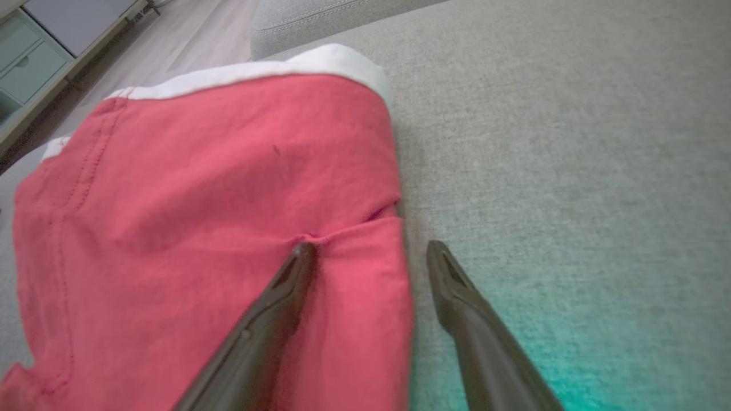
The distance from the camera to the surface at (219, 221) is 96 mm.
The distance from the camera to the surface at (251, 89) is 106 mm.
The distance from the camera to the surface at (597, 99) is 115 mm.
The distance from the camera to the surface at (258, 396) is 62 mm.
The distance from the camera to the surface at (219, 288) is 90 mm.
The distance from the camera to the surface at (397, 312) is 80 mm.
